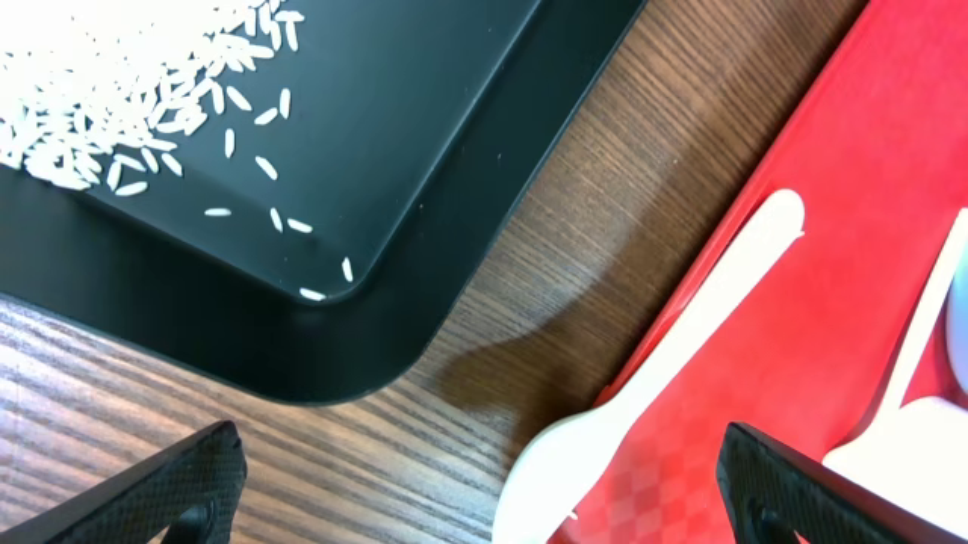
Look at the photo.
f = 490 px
Q: From the camera's perspective on the wrist, up or down to point at the black tray at (136, 284)?
A: up
Q: Are my finger tips less than 6 centimetres off from the white spoon at (560, 467)? Answer yes or no.
A: no
Q: how much further forward from fingertips to the red tray at (784, 375)
A rough figure will do. Write numbers in words.
A: ten centimetres
Q: gripper pushed 3.8 centimetres where it points... still short of the black tray at (136, 284)? Answer yes or no.
A: no
